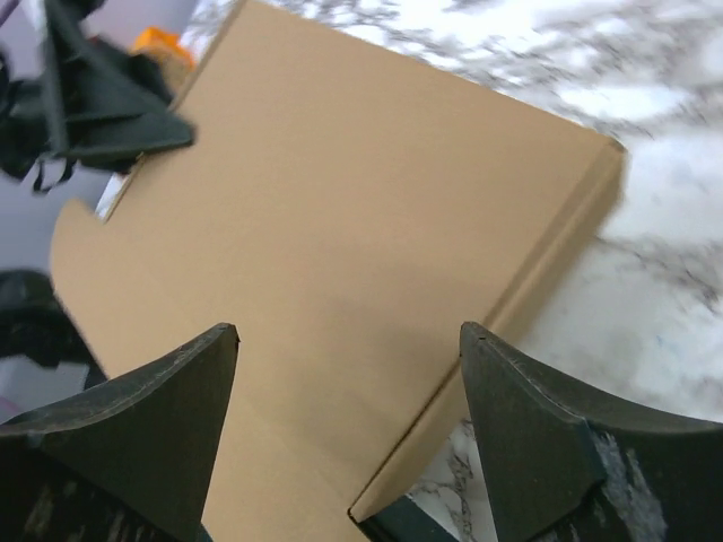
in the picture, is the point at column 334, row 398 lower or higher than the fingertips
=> lower
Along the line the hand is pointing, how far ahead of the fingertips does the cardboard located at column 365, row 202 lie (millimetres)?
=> 81
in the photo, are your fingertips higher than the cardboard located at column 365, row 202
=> no
